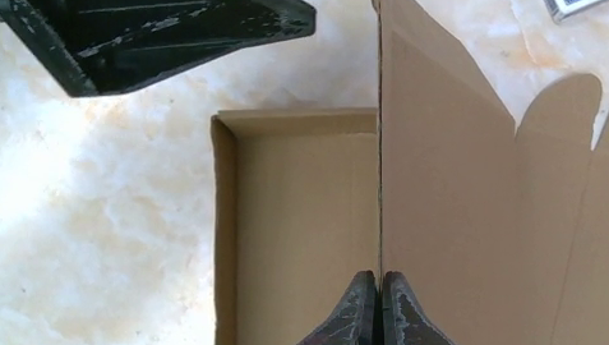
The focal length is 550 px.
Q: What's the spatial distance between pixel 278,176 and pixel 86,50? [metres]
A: They're about 0.225 m apart.
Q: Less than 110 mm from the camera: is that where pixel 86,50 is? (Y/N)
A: N.
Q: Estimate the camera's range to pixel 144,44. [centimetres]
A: Close to 20.0 cm.
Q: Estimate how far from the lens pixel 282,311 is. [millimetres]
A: The depth is 398 mm.
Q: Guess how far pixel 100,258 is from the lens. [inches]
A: Maybe 16.2 in.
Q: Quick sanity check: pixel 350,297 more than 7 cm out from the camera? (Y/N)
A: Y.
